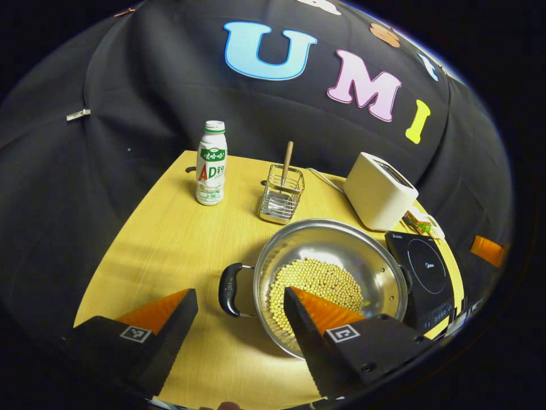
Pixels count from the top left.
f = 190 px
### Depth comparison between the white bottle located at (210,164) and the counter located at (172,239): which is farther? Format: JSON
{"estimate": "white bottle"}

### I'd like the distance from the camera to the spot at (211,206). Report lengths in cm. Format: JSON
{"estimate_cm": 38.9}

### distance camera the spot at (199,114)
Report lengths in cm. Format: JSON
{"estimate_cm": 54.4}

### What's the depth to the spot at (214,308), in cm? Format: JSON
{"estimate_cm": 21.0}

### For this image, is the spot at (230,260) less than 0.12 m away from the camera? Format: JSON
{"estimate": false}

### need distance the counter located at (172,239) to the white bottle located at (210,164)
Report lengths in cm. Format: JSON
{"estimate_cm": 17.7}

